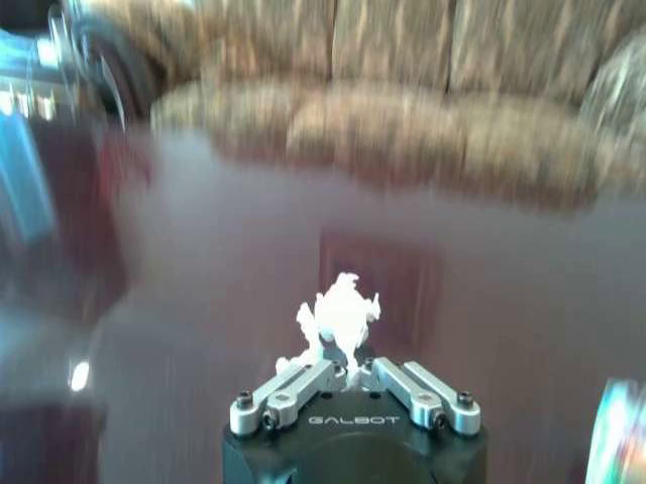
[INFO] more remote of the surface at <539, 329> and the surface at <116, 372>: the surface at <539, 329>
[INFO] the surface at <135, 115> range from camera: 49 inches
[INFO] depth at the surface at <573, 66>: 51 inches
